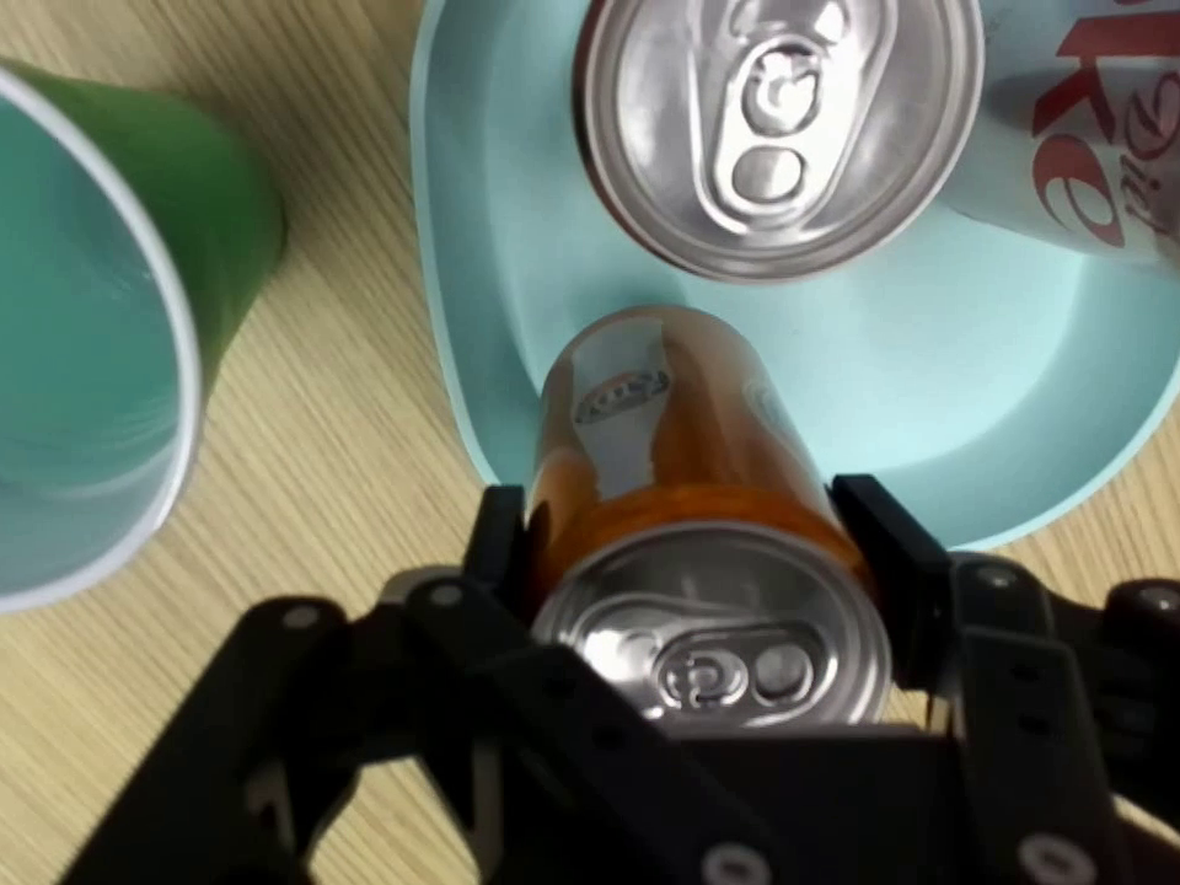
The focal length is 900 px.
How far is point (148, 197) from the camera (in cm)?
12.7
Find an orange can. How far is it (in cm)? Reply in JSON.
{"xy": [697, 563], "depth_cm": 12.9}
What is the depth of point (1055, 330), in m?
0.25
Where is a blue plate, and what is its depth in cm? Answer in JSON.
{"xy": [981, 354], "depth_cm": 25.1}
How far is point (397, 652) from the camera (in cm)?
11.7
